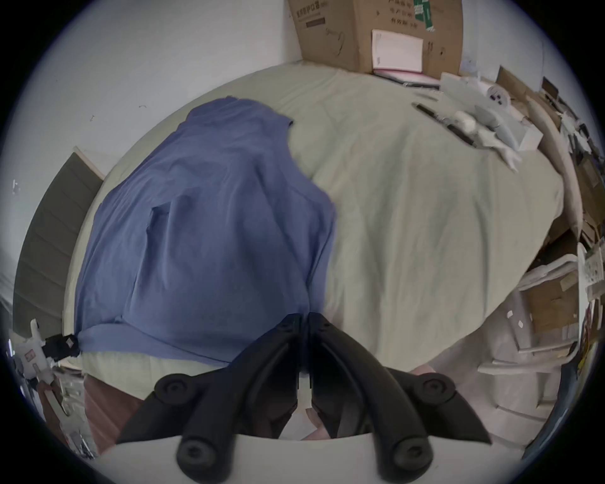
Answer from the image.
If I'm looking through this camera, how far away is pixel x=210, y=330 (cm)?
12.0

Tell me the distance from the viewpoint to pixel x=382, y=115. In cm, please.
20.8

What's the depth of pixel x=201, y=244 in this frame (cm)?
15.7

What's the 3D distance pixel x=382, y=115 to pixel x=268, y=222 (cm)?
23.6

